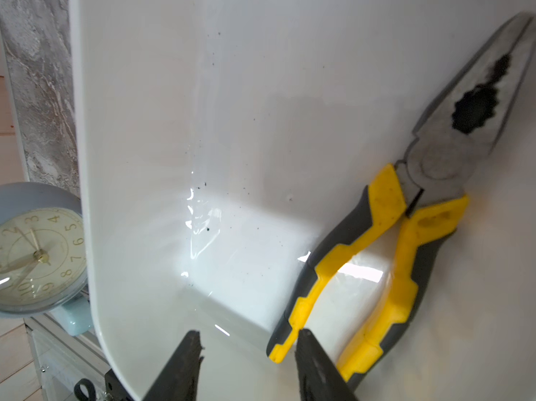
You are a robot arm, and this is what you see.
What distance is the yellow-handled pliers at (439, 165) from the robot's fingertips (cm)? ~9.5 centimeters.
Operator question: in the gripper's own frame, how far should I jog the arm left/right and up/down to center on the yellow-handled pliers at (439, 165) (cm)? Right 6.9 centimeters, up 6.0 centimeters.
